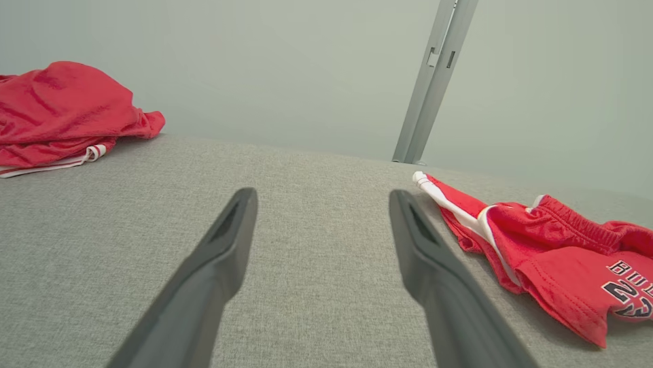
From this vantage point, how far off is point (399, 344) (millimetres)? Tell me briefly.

Estimated at 224 millimeters.

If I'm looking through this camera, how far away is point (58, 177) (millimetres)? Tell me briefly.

Roughly 311 millimeters.

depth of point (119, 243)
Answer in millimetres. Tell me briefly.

Depth: 250 millimeters.

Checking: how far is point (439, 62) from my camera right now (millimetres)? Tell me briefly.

Close to 714 millimeters.

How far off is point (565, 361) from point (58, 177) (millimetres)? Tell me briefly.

Around 461 millimeters.

